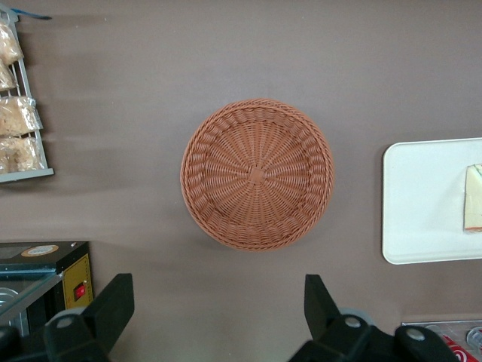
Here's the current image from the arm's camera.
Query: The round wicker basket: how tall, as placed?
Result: It's 5.9 cm tall.
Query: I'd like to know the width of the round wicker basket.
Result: 29.1 cm wide.
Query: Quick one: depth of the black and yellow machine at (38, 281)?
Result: It's about 48.0 cm away.
